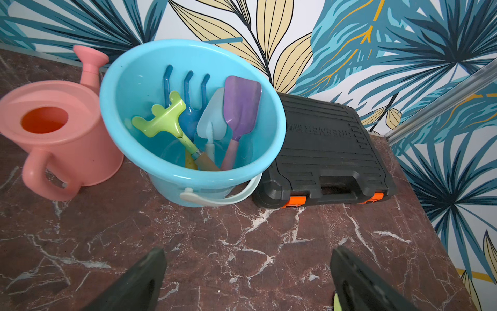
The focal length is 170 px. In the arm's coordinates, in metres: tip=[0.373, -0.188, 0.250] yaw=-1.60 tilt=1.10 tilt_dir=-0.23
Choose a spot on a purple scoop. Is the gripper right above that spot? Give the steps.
Purple scoop: pixel (242, 90)
Where the gripper would land: (194, 271)
Offset right in the picture ≈ 0.021 m
Offset up in the picture ≈ 0.239 m
Picture right, in the arm's axes = (cos(yaw), sin(yaw)) = (cos(-1.60), sin(-1.60)) = (-0.029, -1.000)
Picture up, in the arm's axes = (-sin(yaw), cos(yaw)) = (1.000, -0.029)
Move = offset right × picture right + offset up × picture up = 0.021 × (-0.029, -1.000) + 0.239 × (1.000, -0.029) = (0.238, -0.028) m
New position = tip + move = (0.373, -0.188) + (0.238, -0.028) = (0.611, -0.216) m
Distance to move = √(0.238² + (-0.028)²) = 0.240 m
Lined up (within 0.02 m)? 0.240 ≥ 0.02, so no
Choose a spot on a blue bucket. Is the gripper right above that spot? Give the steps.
Blue bucket: pixel (132, 90)
Where the gripper would land: (194, 271)
Offset right in the picture ≈ -0.124 m
Offset up in the picture ≈ 0.174 m
Picture right, in the arm's axes = (cos(yaw), sin(yaw)) = (cos(-1.60), sin(-1.60)) = (-0.029, -1.000)
Picture up, in the arm's axes = (-sin(yaw), cos(yaw)) = (1.000, -0.029)
Move = offset right × picture right + offset up × picture up = -0.124 × (-0.029, -1.000) + 0.174 × (1.000, -0.029) = (0.178, 0.119) m
New position = tip + move = (0.373, -0.188) + (0.178, 0.119) = (0.551, -0.069) m
Distance to move = √(0.178² + 0.119²) = 0.214 m
Lined up (within 0.02 m)? 0.214 ≥ 0.02, so no
